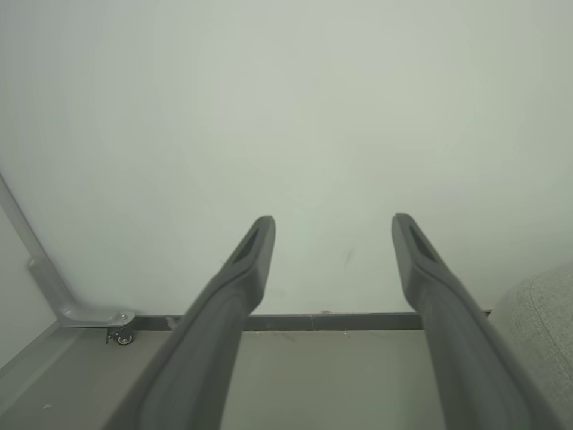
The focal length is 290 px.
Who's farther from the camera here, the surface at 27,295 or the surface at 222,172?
the surface at 27,295

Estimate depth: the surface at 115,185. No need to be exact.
653 mm

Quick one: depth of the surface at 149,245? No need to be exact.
698 mm

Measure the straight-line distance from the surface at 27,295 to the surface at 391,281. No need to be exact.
849 mm

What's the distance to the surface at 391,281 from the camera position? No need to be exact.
588 mm

